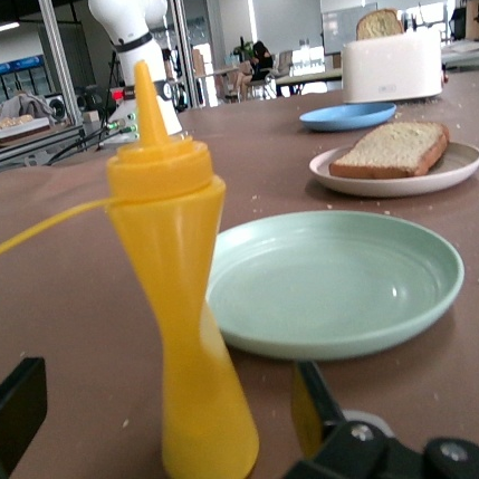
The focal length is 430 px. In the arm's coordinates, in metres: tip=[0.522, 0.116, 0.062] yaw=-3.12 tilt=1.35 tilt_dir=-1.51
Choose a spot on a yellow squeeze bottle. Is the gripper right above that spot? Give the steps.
Yellow squeeze bottle: pixel (165, 208)
Spot straight below the gripper: (173, 370)
Offset right in the image ≈ 0.011 m
Offset up in the image ≈ -0.004 m
Image right, in the arm's axes = (cos(yaw), sin(yaw)) = (cos(-3.12), sin(-3.12)) = (-1.000, -0.022)
Image up, in the arm's axes = (-sin(yaw), cos(yaw)) = (0.022, -1.000)
Move = offset right * image right + offset up * image up = 0.011 * (-1.000, -0.022) + (-0.004) * (0.022, -1.000) = (-0.011, 0.004) m
New position = tip + move = (0.522, 0.116) + (-0.011, 0.004) = (0.511, 0.120) m
Length of the move = sqrt((-0.011)^2 + 0.004^2) = 0.012 m
Lined up (within 0.02 m)? 0.012 < 0.02, so yes
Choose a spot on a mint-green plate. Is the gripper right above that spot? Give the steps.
Mint-green plate: pixel (314, 284)
Spot straight below the gripper: (173, 370)
Offset right in the image ≈ 0.087 m
Offset up in the image ≈ 0.154 m
Image right, in the arm's axes = (cos(yaw), sin(yaw)) = (cos(-3.12), sin(-3.12)) = (-1.000, -0.022)
Image up, in the arm's axes = (-sin(yaw), cos(yaw)) = (0.022, -1.000)
Move = offset right * image right + offset up * image up = 0.087 * (-1.000, -0.022) + 0.154 * (0.022, -1.000) = (-0.084, -0.156) m
New position = tip + move = (0.522, 0.116) + (-0.084, -0.156) = (0.438, -0.040) m
Length of the move = sqrt((-0.084)^2 + (-0.156)^2) = 0.177 m
Lined up (within 0.02 m)? 0.177 >= 0.02, so no
